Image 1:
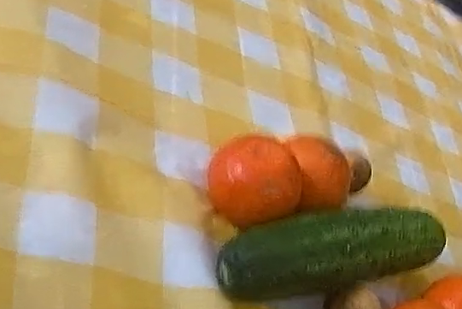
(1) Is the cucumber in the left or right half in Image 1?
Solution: right
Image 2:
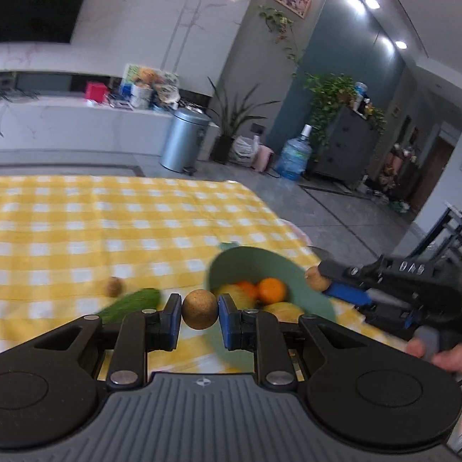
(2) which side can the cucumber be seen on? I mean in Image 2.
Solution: left
